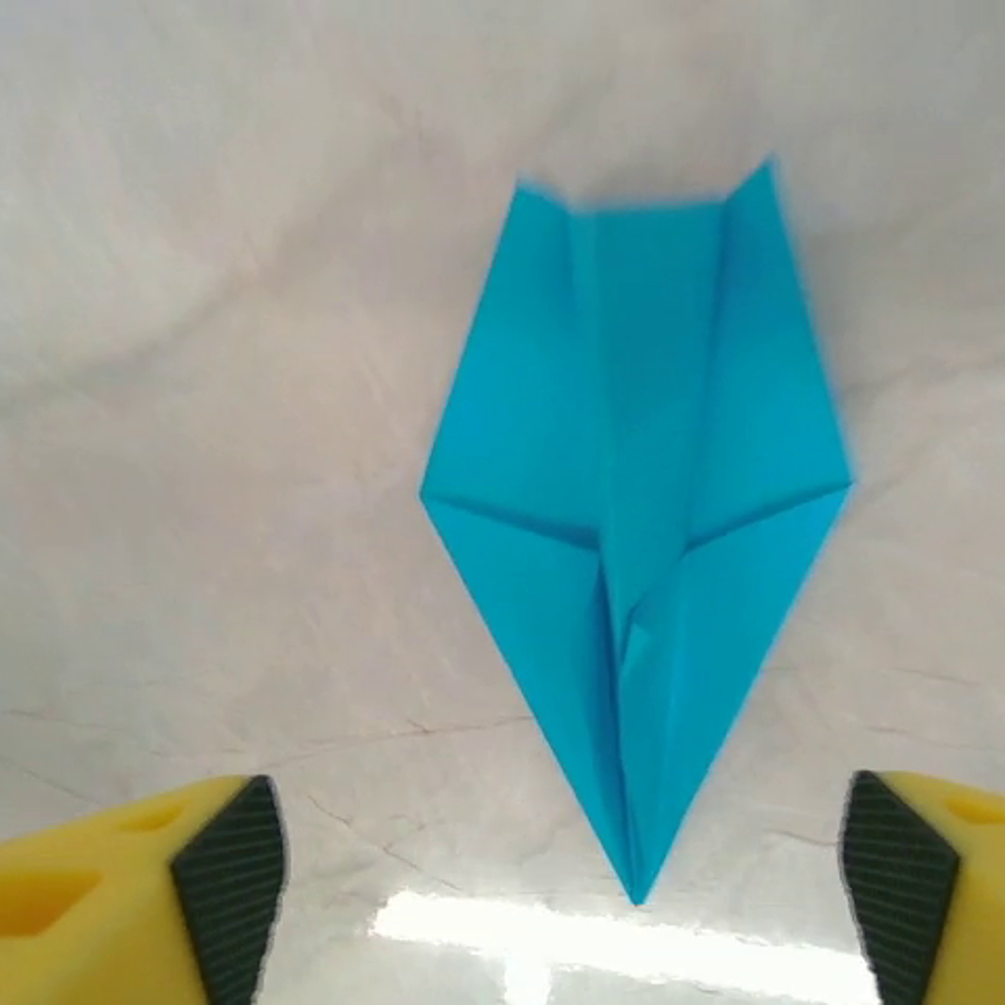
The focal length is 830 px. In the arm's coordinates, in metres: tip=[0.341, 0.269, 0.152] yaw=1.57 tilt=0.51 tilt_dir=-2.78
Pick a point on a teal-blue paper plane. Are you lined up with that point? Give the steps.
Teal-blue paper plane: pixel (635, 480)
Going straight down, the gripper lands at: (654, 646)
Error right in the image ≈ -0.006 m
Error up in the image ≈ 0.044 m
Image right, in the arm's axes = (cos(yaw), sin(yaw)) = (cos(1.57), sin(1.57)) = (0.001, 1.000)
Image up, in the arm's axes = (-sin(yaw), cos(yaw)) = (-1.000, 0.001)
Move = error right × image right + error up × image up = -0.006 × (0.001, 1.000) + 0.044 × (-1.000, 0.001) = (-0.044, -0.006) m
Target = tip + move = (0.341, 0.269) + (-0.044, -0.006) = (0.297, 0.263) m
Length of the move = √((-0.044)² + (-0.006)²) = 0.044 m
Lined up (within 0.02 m)? 0.044 ≥ 0.02, so no
